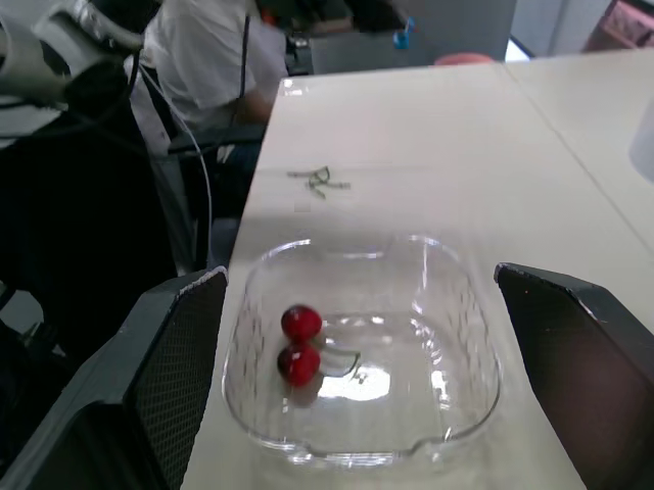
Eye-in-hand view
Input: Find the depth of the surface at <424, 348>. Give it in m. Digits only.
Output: 0.309
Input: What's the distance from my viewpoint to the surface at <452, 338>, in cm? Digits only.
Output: 30.7
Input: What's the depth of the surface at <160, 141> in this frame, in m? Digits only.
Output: 0.895
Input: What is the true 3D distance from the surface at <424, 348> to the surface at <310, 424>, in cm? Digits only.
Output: 10.3
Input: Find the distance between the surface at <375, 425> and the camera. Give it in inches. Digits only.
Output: 10.6
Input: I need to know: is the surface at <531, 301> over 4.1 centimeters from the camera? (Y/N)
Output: Y.
